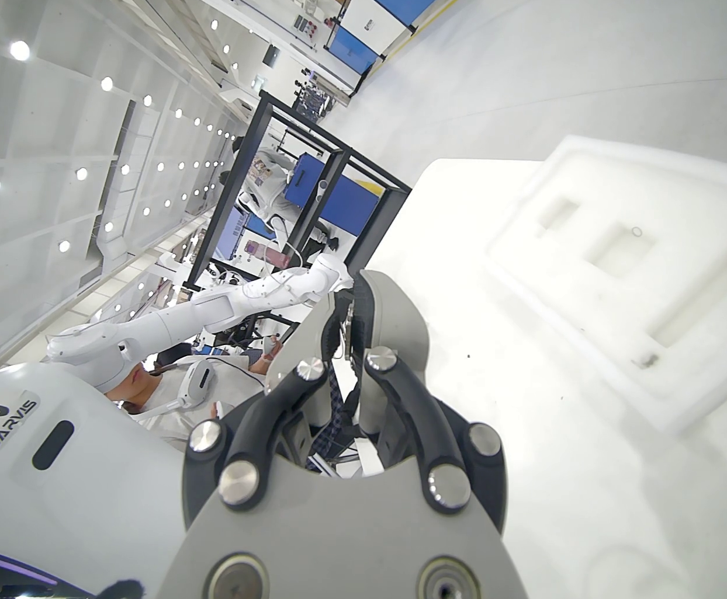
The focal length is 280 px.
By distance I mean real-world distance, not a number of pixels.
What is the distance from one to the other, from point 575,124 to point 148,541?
1.752 meters

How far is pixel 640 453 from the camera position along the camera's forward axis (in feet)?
0.744

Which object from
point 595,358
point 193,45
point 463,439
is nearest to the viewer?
point 463,439

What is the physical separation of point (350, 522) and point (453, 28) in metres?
3.961

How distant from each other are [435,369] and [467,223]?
278 millimetres

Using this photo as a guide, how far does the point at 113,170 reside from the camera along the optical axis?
175.75 inches

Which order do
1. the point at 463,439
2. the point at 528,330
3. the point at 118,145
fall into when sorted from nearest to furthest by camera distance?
the point at 463,439
the point at 528,330
the point at 118,145

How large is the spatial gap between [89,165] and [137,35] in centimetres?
204.3

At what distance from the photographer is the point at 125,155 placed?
175.09 inches

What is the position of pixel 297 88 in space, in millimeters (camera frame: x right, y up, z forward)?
(-1396, 4358, 5475)

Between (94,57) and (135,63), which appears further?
(135,63)

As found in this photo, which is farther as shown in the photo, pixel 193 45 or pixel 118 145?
pixel 193 45

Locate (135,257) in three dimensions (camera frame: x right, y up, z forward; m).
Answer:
(-4.871, 0.891, 5.586)

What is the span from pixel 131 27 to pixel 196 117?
2.185 metres

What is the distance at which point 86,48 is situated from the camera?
2.794 meters

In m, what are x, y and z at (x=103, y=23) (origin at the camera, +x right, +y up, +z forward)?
(-3.200, 3.424, 2.805)

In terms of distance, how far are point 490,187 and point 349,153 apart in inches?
26.98

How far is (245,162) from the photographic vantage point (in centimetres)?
102.2

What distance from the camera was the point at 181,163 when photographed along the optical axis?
18.298 feet

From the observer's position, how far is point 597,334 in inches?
10.31

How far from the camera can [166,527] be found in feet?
1.168

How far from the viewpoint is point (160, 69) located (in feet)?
13.858

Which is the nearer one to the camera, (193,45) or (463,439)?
(463,439)
